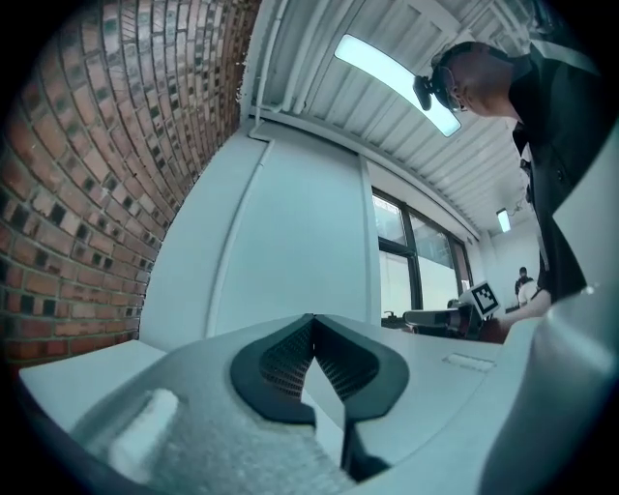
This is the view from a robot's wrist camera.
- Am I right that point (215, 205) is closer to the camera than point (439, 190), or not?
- yes
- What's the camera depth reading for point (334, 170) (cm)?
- Around 127 cm.
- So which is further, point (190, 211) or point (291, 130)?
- That's point (291, 130).
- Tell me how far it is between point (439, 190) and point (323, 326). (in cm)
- Roughly 300 cm.
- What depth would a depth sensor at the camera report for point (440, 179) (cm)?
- It's about 173 cm away.
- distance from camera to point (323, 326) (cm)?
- It's 9 cm away.
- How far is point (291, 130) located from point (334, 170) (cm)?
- I get 68 cm.
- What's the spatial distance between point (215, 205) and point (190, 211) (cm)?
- Close to 16 cm.
